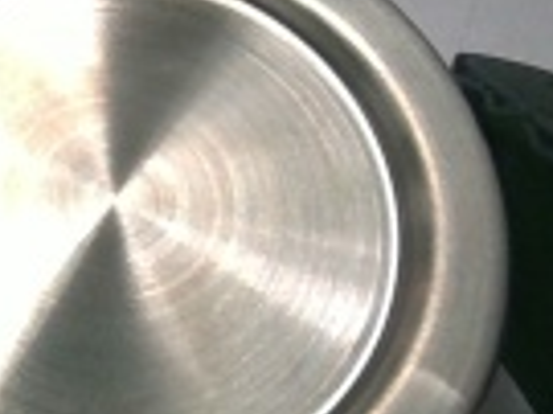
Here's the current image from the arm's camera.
### Where along the depth axis is the round brushed-steel lid at pixel [120, 239], counting from the camera?
7.7 cm.

### Who's farther from the camera here, the spot at pixel [505, 6] or the spot at pixel [79, 219]?
The spot at pixel [505, 6].

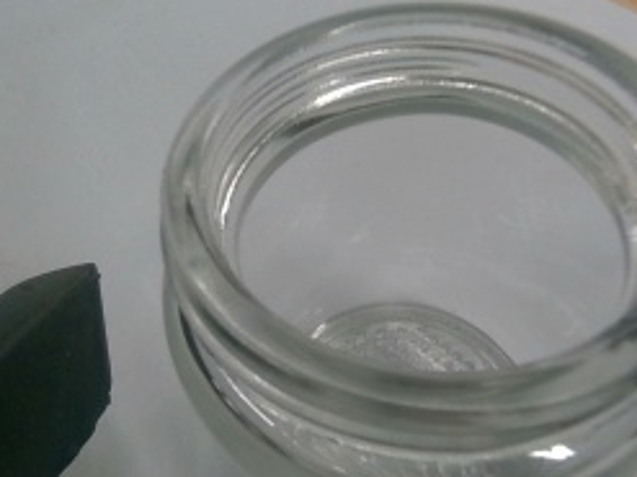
### Where along the depth axis is the spot at pixel [181, 377], counting from the camera?
15.4 cm.

### Who's farther from the camera here, the spot at pixel [127, 424] or the spot at pixel [156, 302]?
The spot at pixel [156, 302].

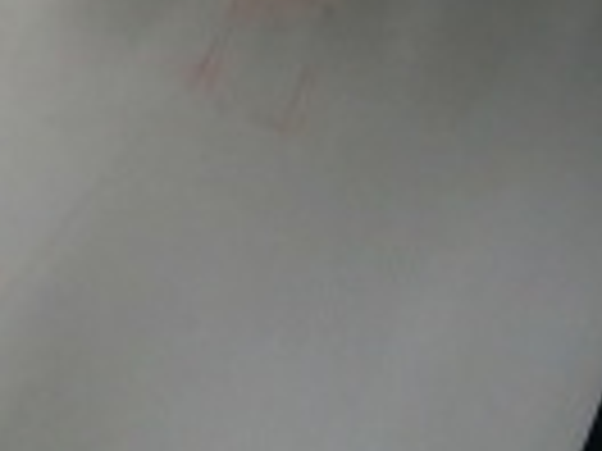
### Where along the depth axis is the spot at pixel [98, 25], counting from the camera?
23.0 cm.

### Who's farther from the camera here, the spot at pixel [15, 362] or the spot at pixel [148, 129]?
The spot at pixel [148, 129].

